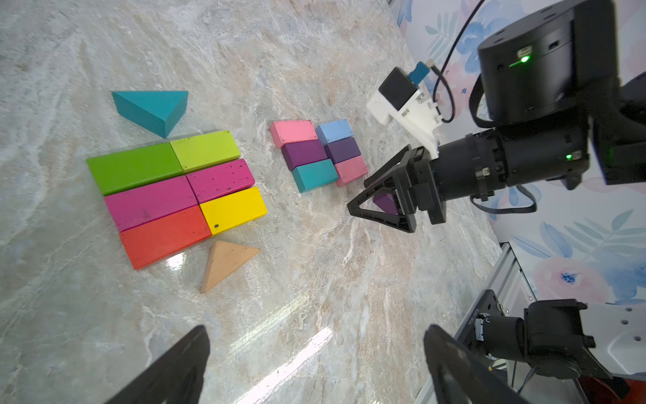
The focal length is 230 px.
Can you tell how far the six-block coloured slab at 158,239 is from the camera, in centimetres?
18.7 cm.
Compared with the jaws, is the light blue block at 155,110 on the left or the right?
Left.
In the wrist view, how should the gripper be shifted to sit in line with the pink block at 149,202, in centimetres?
Left: 14.2 cm, up: 0.4 cm.
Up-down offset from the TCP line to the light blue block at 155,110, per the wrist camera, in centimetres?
Up: 6.8 cm.
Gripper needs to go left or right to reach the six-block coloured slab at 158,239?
Left.
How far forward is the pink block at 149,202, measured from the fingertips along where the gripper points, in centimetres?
10.8 cm.
